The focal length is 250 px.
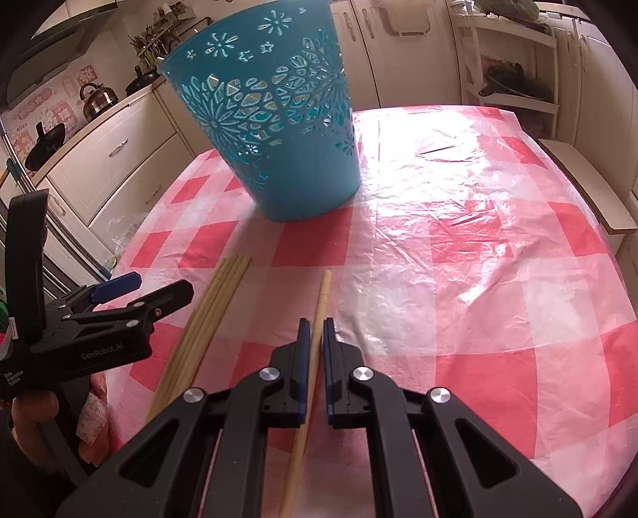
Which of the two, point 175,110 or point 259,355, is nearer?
point 259,355

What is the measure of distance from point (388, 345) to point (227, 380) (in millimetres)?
94

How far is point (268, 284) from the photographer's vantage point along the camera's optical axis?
0.165m

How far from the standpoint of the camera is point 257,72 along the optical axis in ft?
0.313

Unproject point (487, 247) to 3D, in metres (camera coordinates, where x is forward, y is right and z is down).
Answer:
(0.126, 0.105, -0.012)

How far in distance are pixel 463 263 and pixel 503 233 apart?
4.1 centimetres

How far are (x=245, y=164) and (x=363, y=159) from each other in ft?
0.409

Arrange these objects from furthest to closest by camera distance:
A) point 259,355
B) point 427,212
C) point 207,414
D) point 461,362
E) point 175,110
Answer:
point 175,110 > point 427,212 > point 259,355 > point 461,362 > point 207,414

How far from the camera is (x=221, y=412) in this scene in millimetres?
64

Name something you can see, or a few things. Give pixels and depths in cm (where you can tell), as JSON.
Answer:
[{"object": "teal perforated bucket", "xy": [275, 128], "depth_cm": 12.7}, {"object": "kettle", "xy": [98, 100]}, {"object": "white shelf rack", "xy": [514, 60]}, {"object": "single wooden chopstick", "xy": [322, 295], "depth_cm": 14.6}, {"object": "red-and-white checked tablecloth", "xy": [459, 247], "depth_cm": 13.4}]

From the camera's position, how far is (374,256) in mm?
152

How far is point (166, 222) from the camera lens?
0.278 metres

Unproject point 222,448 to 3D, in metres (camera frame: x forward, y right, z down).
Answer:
(0.045, -0.024, 0.045)

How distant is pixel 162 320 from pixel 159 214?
197mm

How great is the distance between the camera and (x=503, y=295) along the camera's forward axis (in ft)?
0.346

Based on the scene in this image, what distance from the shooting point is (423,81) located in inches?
28.13

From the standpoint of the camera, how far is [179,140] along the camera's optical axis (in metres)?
1.127

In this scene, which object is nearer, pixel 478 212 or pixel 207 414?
pixel 207 414
